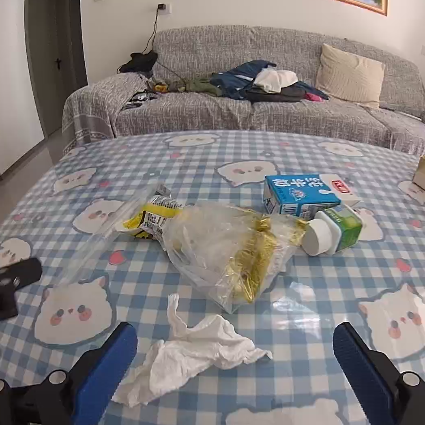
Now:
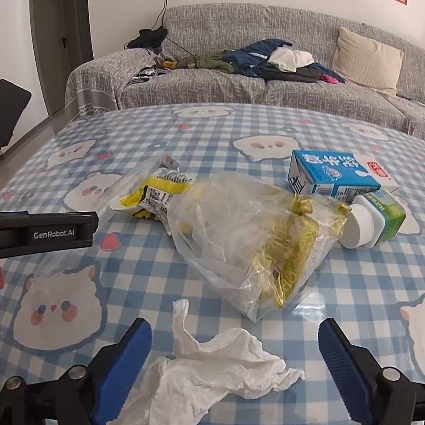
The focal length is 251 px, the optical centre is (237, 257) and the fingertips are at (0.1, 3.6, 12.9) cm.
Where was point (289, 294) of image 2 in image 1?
[256, 292]
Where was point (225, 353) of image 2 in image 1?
[206, 333]
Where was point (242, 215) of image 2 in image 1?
[217, 234]
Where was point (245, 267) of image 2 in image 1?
[221, 272]
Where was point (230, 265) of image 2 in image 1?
[209, 270]
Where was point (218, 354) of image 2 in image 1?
[201, 335]
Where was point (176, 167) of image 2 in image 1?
[168, 194]
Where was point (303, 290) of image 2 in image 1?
[271, 290]
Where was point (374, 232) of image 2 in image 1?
[332, 241]
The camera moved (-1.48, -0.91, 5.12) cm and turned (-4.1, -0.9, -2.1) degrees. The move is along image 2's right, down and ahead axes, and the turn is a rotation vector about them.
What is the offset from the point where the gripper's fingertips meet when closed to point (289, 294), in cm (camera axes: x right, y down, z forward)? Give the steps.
Match in image 1: (256, 292)
Lens distortion: small
With the camera's turn undone = (256, 292) rotated by (4.1, 0.9, 2.1) degrees = (259, 275)
Parallax in x = 259 - 289 = -30 px
Pixels from centre = 259 - 237 = 22 px
Depth = (focal length * move right - pixels from centre * move ahead) / parallax = (251 * (-1.48) - 22 * 5.12) / (-30) = (-371.48 - 112.64) / (-30) = -484.12 / (-30) = 16.1 cm
Right of the camera = (x - centre x) * depth / focal length = (289 - 237) * 16.1 / 251 = 3.3 cm
Down from the camera = (y - centre y) * depth / focal length = (294 - 257) * 16.1 / 251 = 2.4 cm
Offset = (right, down, depth) - fingertips = (3.3, 2.4, 16.1) - (0.1, 3.6, 12.9) = (3.2, -1.2, 3.2) cm
Would the fingertips close on that exact spot? no
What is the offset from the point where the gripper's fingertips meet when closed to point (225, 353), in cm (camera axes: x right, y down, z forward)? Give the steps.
Match in image 1: (206, 333)
Lens distortion: small
With the camera's turn undone = (206, 333) rotated by (4.1, 0.9, 2.1) degrees = (208, 313)
Parallax in y = 313 - 353 = -40 px
Pixels from centre = 313 - 257 = 56 px
Depth = (focal length * move down - pixels from centre * move ahead) / parallax = (251 * (-0.91) - 56 * 5.12) / (-40) = (-228.41 - 286.72) / (-40) = -515.13 / (-40) = 12.9 cm
Right of the camera ~ -0.6 cm
Down from the camera ~ 5.2 cm
Offset = (right, down, depth) - fingertips = (-0.6, 5.2, 12.9) - (0.1, 3.6, 12.9) = (-0.7, 1.6, 0.0) cm
Would the fingertips close on that exact spot? maybe
